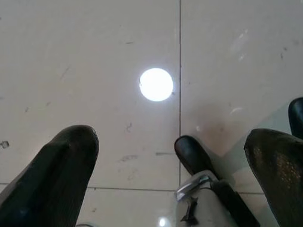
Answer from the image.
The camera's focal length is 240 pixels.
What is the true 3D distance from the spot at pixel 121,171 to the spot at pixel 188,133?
21.6 cm
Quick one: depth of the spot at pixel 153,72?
66.0 cm
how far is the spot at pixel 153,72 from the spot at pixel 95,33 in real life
19.4 cm
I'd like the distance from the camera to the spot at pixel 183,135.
66.6 cm
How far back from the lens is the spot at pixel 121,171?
68.9 cm
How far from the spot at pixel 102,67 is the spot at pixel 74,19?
15.5 cm
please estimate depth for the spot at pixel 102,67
67.7 cm
